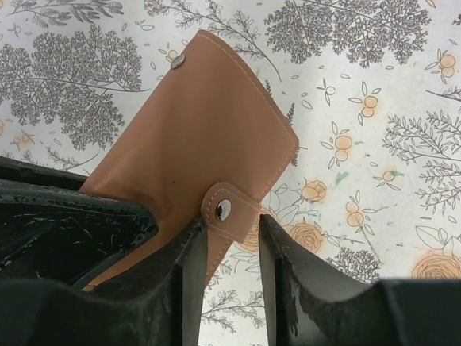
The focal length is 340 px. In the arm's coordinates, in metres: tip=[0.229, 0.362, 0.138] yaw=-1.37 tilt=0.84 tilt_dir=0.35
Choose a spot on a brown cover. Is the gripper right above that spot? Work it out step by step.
Brown cover: at (205, 149)
Spot straight below the gripper: (233, 223)
Offset right in the picture: about -0.008 m
Offset up in the picture: about 0.031 m
Picture right, in the arm's axes = (cos(yaw), sin(yaw)) = (cos(-1.37), sin(-1.37)) = (0.199, -0.980)
Picture up, in the arm's axes = (-sin(yaw), cos(yaw)) = (0.980, 0.199)
Move = offset right * picture right + offset up * picture up = -0.008 * (0.199, -0.980) + 0.031 * (0.980, 0.199) = (0.029, 0.014) m
Goal = tip + move = (0.229, 0.362) + (0.029, 0.014) = (0.258, 0.376) m
Length of the move = sqrt(0.029^2 + 0.014^2) = 0.032 m
Lined up (within 0.02 m)? 0.032 >= 0.02, so no
